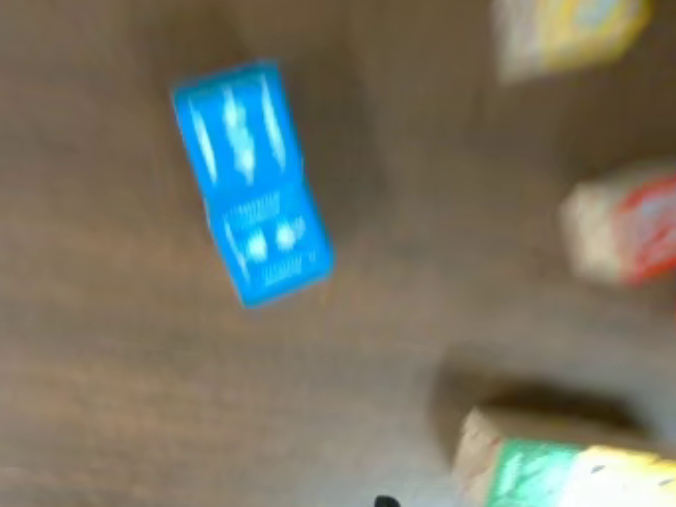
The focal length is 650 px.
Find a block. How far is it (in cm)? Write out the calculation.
Position in the image: (238, 135)
Edges: (222, 74), (288, 294)
Size in pixels = sqrt((288 - 222)^2 + (294 - 74)^2) = 230 px
Physical size ≈ 6.8 cm
Distance = focal length * physical size / size in pixels = 650 * 6.8 / 230 = 19.2 cm
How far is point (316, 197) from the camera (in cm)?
22.7
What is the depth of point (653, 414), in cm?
27.4
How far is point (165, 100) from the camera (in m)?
0.21
